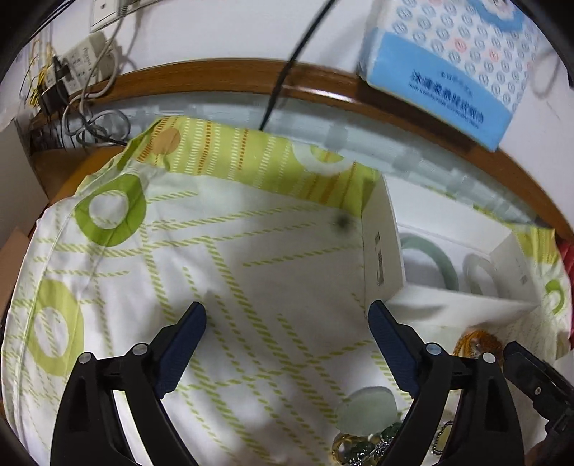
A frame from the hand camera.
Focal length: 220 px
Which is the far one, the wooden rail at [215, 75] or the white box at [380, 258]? The wooden rail
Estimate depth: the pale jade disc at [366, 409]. 9.2 centimeters
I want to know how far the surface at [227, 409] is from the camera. 8.6 centimeters
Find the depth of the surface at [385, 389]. 10.0 centimeters
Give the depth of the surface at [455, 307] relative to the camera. 10.3 centimeters
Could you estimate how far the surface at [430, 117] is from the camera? 16.0 centimeters
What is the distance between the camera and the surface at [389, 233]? 12.1 centimeters
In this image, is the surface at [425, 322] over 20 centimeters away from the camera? No
